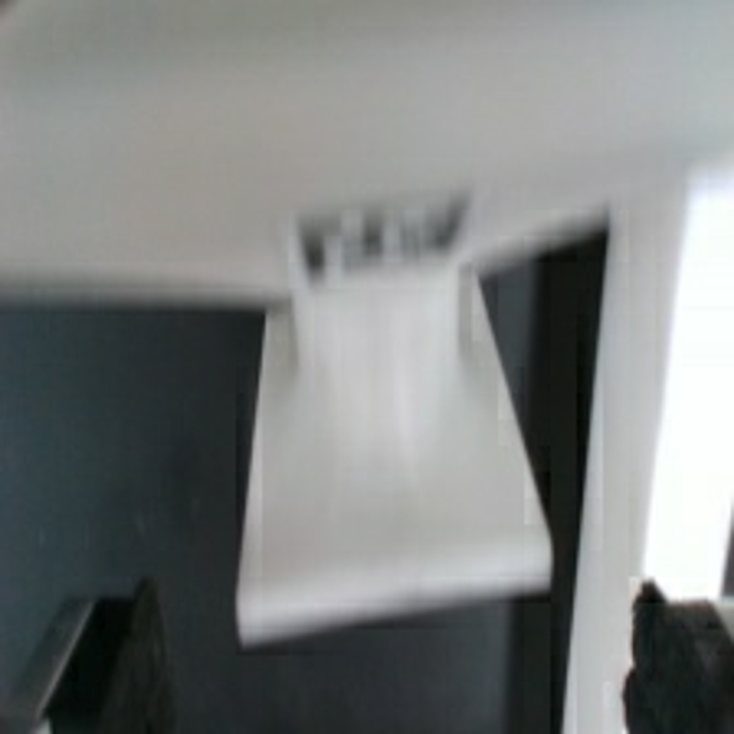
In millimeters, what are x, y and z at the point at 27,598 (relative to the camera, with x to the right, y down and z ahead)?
(-97, 37, 146)

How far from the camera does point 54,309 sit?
0.13 meters

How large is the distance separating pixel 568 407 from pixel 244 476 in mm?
90

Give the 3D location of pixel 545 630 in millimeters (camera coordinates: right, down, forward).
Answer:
(52, 46, 156)

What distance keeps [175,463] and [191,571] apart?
1.9cm

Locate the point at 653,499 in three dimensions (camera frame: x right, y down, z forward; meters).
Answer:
(0.064, 0.018, 0.119)

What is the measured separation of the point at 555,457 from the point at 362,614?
0.200 feet

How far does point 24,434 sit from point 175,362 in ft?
0.14

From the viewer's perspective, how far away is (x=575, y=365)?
0.14m

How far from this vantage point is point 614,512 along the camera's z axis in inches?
5.28

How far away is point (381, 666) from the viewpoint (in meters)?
0.16

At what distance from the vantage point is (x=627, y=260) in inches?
4.94

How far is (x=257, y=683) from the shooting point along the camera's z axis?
6.10 inches

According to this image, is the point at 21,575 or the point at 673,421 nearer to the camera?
the point at 673,421

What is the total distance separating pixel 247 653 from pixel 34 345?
74 millimetres

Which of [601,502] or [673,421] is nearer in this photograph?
[673,421]

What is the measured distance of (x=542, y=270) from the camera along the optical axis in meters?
0.14

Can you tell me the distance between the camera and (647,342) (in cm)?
11.9

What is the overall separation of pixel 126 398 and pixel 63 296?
20mm

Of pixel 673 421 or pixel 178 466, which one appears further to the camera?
pixel 178 466

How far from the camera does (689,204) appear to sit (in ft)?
0.34
